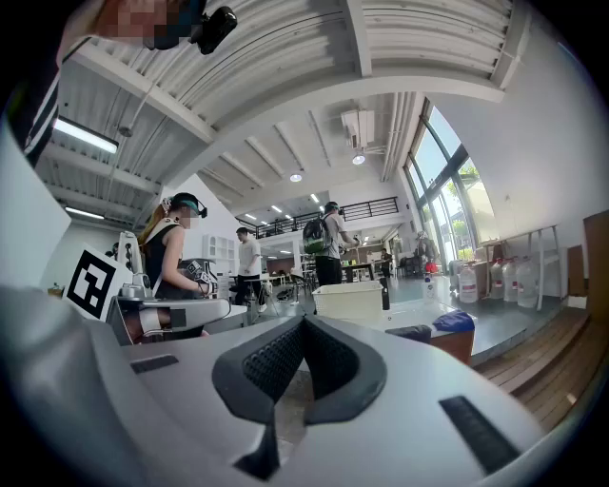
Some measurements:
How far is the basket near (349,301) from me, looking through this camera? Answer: 0.64 m
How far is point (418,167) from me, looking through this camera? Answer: 3.69 m
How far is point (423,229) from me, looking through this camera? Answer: 4.16 m
